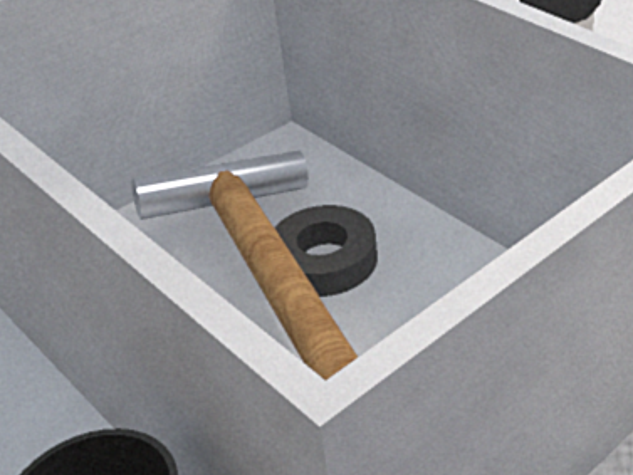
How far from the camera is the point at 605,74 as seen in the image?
47.3 centimetres

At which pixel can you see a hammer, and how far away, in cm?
(257,242), 58.0 cm

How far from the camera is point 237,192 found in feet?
2.056

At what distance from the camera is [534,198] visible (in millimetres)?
567

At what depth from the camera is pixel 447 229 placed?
2.085 feet

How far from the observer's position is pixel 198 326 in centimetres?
35.3

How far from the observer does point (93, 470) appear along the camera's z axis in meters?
0.424

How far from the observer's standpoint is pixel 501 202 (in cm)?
59.5

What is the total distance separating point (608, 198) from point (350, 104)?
0.326 m

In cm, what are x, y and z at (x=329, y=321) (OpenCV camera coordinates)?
(0.8, 4.4, 51.6)

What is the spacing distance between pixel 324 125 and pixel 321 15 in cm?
9.4

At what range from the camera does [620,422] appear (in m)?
0.478

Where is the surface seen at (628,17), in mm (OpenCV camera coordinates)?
(281, -199, 842)
